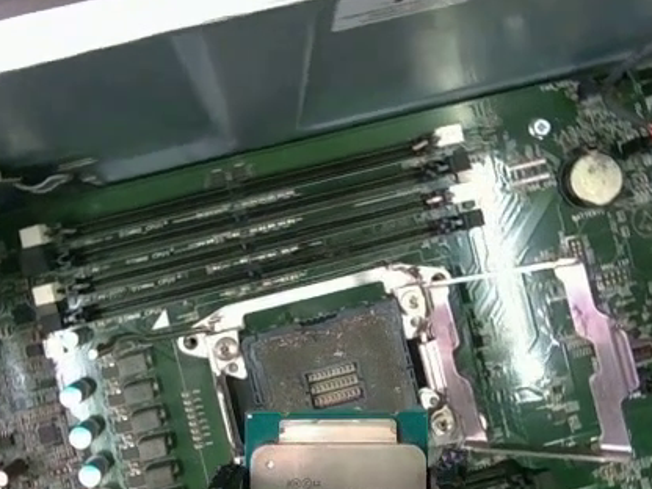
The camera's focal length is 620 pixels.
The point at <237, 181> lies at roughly 23.0 cm from the camera.
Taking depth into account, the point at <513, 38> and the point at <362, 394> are 13.1 cm apart.
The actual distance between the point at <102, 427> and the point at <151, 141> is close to 10.8 cm.
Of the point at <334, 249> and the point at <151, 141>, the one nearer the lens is the point at <151, 141>.
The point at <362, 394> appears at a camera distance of 22.9 cm.
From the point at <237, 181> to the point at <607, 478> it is 18.0 cm.
